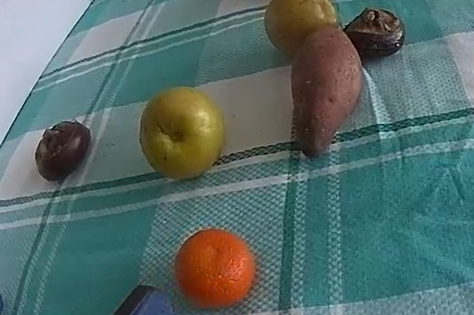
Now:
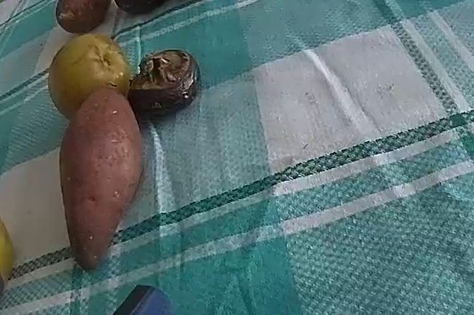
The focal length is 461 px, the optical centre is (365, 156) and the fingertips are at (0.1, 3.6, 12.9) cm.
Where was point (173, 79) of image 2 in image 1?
[388, 29]
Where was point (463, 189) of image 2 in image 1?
out of view
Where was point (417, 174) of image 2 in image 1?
out of view
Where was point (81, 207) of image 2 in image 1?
[321, 105]
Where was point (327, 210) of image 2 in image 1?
out of view
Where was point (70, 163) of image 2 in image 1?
[311, 71]
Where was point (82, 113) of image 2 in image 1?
[318, 38]
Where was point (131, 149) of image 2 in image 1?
[358, 72]
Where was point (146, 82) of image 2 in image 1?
[366, 28]
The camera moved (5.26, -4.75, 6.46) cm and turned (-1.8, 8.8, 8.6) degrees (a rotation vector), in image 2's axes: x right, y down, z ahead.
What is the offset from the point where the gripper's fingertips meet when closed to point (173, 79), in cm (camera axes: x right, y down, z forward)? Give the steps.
In image 1: (388, 29)
Lens distortion: too large to triangulate
Depth by eye ≈ 20.6 cm
Right of the camera ≈ -9.2 cm
Down from the camera ≈ -3.7 cm
From the fingertips = (right, down, depth) − fingertips = (-9.2, -3.7, 20.6) − (0.1, 3.6, 12.9) = (-9.3, -7.3, 7.7) cm
Between the fingers? no
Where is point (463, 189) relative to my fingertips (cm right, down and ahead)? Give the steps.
In image 1: out of view, so can't triangulate
Depth by eye ≈ 16.7 cm
Right of the camera = (x − centre x) × depth ÷ focal length = (463 − 365) × 16.7 ÷ 461 = 3.6 cm
Down from the camera = (y − centre y) × depth ÷ focal length = (189 − 156) × 16.7 ÷ 461 = 1.2 cm
From the fingertips = (right, down, depth) − fingertips = (3.6, 1.2, 16.7) − (0.1, 3.6, 12.9) = (3.5, -2.4, 3.8) cm
Between the fingers? no
